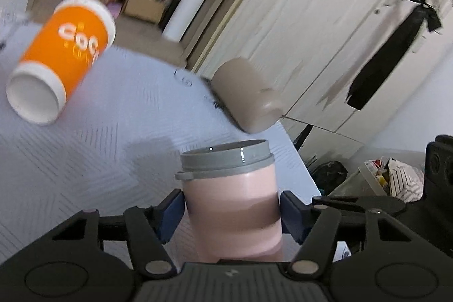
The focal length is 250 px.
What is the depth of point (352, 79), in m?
0.860
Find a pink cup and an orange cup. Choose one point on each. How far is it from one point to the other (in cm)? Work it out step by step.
Pink cup: at (229, 186), depth ≈ 12.7 cm
Orange cup: at (79, 31), depth ≈ 19.4 cm
Gap in the image plane ≈ 19.4 cm
Depth gap = 19.4 - 12.7 = 6.7 cm
Total distance = √(gap in the image plane² + depth gap²) = √(19.4² + 6.7²) = 20.5 cm
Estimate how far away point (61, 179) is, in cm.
16.4
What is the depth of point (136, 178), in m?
0.213
